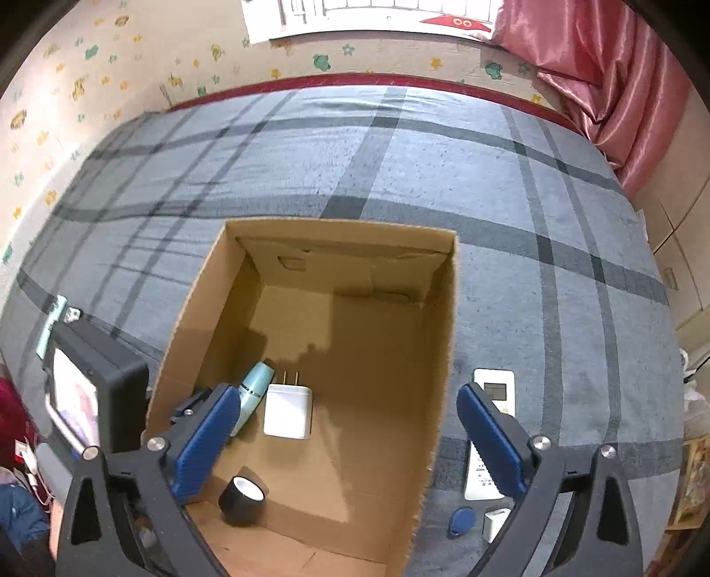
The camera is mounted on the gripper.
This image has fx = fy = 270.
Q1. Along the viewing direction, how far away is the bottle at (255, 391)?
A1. about 25.4 centimeters

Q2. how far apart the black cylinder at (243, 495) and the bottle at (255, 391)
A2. about 10.7 centimeters

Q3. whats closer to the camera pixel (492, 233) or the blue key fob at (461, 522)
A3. the blue key fob at (461, 522)

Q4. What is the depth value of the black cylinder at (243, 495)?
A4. about 19.5 centimeters

